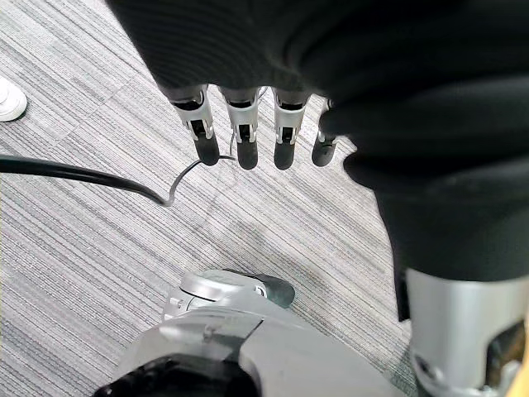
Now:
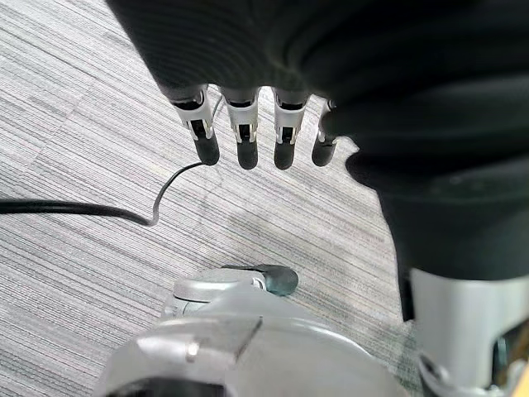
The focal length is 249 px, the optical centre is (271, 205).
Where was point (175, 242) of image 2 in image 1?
[182, 237]
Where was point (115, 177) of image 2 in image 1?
[138, 166]
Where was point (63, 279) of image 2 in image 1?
[69, 254]
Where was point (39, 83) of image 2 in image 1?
[84, 66]
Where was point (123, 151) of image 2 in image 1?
[150, 143]
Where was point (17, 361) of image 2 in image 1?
[8, 326]
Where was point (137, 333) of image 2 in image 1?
[129, 321]
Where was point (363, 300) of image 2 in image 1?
[355, 328]
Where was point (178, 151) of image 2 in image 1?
hidden
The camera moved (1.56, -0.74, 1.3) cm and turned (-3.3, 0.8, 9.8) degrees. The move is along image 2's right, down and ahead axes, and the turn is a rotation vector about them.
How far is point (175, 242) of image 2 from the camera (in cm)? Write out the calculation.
In image 1: (182, 237)
Lens distortion: small
With the camera's turn undone = (182, 237) rotated by (3.3, -0.8, -9.8) degrees = (184, 238)
Shift in x = 184 - 175 = 9 px, too small to triangulate
Depth by eye ≈ 53.7 cm
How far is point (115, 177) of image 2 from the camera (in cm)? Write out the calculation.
In image 1: (138, 166)
Lens distortion: small
With the camera's turn undone = (138, 166) rotated by (3.3, -0.8, -9.8) degrees = (126, 175)
Shift in x = 126 - 115 = 11 px
Pixels from centre = 126 - 271 = -145 px
Depth = (focal length × move right - pixels from centre × move ahead) / shift = (249 × 1.56 - (-145) × 1.3) / 11 = (388.44 - (-188.5)) / 11 = 576.94 / 11 = 52.4 cm
